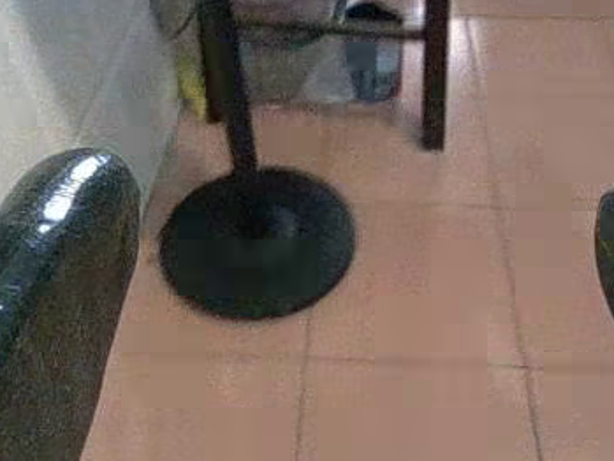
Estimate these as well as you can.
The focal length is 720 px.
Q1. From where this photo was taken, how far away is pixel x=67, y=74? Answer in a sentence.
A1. The image puts pixel x=67, y=74 at a depth of 32 inches.

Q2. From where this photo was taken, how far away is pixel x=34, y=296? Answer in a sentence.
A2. The image puts pixel x=34, y=296 at a depth of 3 inches.

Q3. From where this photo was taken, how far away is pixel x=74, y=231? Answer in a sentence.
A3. The image puts pixel x=74, y=231 at a depth of 3 inches.

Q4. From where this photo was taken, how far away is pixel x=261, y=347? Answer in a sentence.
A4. The image puts pixel x=261, y=347 at a depth of 37 inches.

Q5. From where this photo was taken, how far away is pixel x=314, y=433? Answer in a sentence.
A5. The image puts pixel x=314, y=433 at a depth of 34 inches.

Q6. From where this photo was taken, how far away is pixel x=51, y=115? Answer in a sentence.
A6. The image puts pixel x=51, y=115 at a depth of 31 inches.

